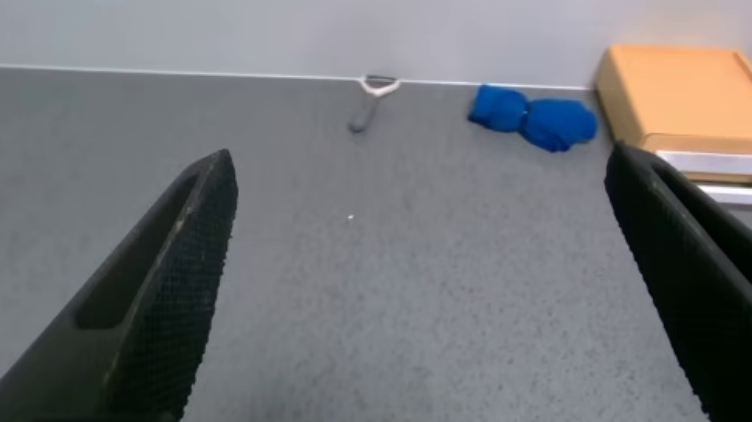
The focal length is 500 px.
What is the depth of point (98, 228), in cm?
61.2
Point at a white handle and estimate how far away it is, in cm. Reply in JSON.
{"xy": [748, 164], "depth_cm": 61.4}
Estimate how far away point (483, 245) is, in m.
0.59
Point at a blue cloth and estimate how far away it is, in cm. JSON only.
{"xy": [554, 122], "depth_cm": 68.6}
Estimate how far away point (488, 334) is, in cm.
50.4
